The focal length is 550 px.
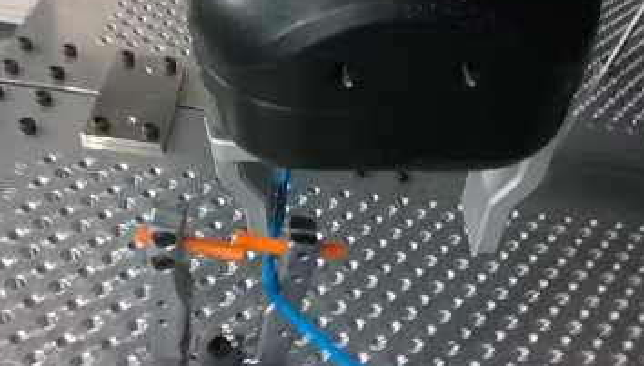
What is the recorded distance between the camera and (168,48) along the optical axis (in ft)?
1.465

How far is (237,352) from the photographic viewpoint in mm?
132

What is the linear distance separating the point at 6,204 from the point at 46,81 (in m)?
0.118

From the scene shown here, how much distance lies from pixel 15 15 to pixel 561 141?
47.5 centimetres

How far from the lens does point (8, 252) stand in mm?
284

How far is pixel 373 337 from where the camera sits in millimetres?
285

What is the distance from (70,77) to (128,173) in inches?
4.19

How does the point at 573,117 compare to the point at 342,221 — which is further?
the point at 573,117

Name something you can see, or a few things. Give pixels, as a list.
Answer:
- orange clip (242, 244)

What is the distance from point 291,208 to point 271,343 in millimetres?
219

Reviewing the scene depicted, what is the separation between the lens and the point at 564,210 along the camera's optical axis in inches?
15.46

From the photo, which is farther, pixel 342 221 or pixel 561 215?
pixel 561 215

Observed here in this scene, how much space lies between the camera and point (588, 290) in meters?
0.339

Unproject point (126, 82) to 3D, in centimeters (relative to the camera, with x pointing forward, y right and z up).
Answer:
(39.5, -13.7, 7.0)

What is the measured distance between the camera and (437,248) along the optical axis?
343 mm

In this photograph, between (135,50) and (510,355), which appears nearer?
(510,355)

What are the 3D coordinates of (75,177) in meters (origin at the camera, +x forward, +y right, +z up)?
(0.329, -0.144, 0.003)

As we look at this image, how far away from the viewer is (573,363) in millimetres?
297
